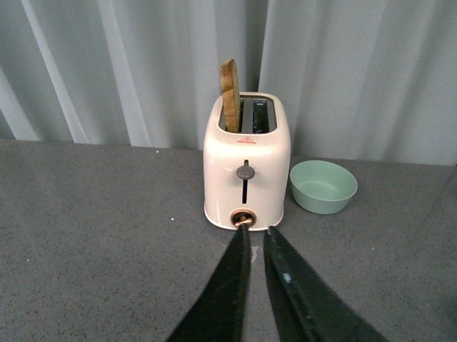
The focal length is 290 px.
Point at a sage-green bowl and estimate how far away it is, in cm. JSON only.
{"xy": [324, 187], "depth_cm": 57.7}
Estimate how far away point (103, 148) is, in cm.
71.3
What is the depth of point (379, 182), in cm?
60.1
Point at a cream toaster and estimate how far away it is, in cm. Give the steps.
Pixel: (246, 162)
Edge pixels: (203, 161), (289, 161)
Size in the image = 289 - 203 = 86 px
True size ~ 12.2 cm
Depth = focal length * true size / size in the image = 290 * 12.2 / 86 = 41.1 cm
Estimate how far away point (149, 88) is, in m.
0.606
